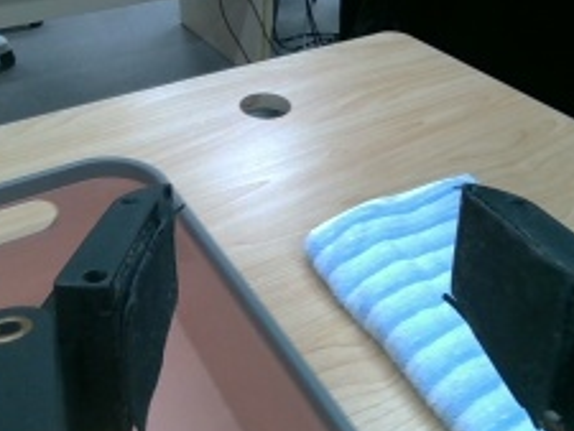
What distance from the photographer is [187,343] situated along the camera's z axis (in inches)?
12.43

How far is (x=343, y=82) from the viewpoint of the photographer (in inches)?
22.75

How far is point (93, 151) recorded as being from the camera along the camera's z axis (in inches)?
18.02

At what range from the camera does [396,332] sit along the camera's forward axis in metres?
0.312

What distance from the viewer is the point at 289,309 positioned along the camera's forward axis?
13.56 inches

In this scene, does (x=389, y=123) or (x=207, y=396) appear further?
(x=389, y=123)

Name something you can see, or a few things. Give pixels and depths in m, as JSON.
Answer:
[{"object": "towel", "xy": [429, 297], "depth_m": 0.331}]

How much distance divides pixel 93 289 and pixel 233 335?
191 mm

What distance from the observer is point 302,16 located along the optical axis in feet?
6.370

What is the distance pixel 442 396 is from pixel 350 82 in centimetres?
37.1

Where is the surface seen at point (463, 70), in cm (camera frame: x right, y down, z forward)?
(19.4, -16.2, 61.8)

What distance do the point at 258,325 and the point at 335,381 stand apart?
0.331ft

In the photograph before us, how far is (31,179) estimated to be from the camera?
28.6 centimetres

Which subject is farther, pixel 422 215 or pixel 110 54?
pixel 110 54

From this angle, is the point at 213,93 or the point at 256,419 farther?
the point at 213,93

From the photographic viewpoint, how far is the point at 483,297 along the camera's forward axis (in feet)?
0.304

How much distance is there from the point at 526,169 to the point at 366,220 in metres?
0.186

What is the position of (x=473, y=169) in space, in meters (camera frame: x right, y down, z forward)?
(0.155, -0.039, 0.470)
